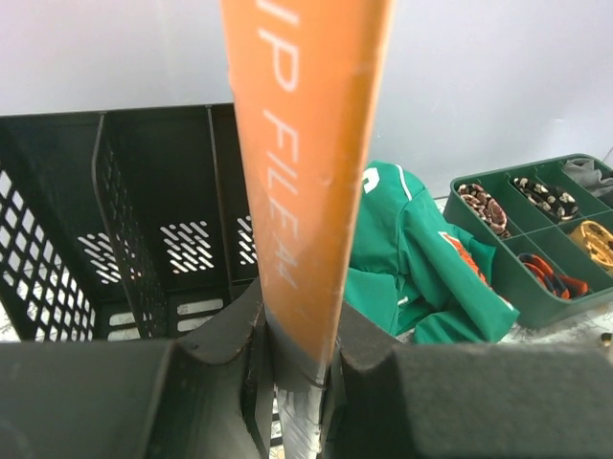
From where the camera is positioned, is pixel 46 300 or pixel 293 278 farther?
pixel 46 300

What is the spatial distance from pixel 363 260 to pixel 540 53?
1.282ft

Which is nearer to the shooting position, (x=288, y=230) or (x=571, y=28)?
(x=288, y=230)

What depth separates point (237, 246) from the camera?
0.445 m

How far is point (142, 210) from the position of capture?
371 millimetres

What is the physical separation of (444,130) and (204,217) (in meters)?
0.393

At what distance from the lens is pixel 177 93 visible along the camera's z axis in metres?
0.407

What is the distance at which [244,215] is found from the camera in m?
0.413

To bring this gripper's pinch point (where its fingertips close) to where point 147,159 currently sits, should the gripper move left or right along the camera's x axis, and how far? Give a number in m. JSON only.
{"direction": "left", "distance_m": 0.133}

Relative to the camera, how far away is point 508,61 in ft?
1.683

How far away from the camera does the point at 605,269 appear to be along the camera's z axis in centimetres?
49.8

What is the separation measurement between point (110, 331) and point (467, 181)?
21.37 inches

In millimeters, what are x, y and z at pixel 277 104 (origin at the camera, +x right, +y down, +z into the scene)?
(-3, -17, 51)

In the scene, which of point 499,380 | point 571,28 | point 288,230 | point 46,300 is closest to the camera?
point 499,380

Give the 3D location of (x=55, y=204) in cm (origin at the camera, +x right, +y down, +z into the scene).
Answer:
(-22.4, -2.7, 34.2)

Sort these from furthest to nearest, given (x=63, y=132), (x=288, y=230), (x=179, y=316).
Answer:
1. (x=179, y=316)
2. (x=63, y=132)
3. (x=288, y=230)

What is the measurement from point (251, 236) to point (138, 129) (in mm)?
178

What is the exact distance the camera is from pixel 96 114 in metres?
0.291

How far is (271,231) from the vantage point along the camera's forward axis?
0.070 meters

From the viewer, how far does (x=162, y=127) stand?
312 millimetres

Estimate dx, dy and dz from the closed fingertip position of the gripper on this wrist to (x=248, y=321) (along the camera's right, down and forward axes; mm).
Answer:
(-11, 3, -59)

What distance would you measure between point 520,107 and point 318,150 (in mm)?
667

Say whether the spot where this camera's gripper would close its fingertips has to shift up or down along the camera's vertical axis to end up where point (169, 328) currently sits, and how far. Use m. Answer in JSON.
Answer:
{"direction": "down", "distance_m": 0.100}

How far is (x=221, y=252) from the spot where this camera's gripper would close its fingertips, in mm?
313

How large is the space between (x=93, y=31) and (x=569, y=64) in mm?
632

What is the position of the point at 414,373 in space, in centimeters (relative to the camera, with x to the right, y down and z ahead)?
(1.0, 1.2, 3.2)

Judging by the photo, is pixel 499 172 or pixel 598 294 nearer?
pixel 598 294
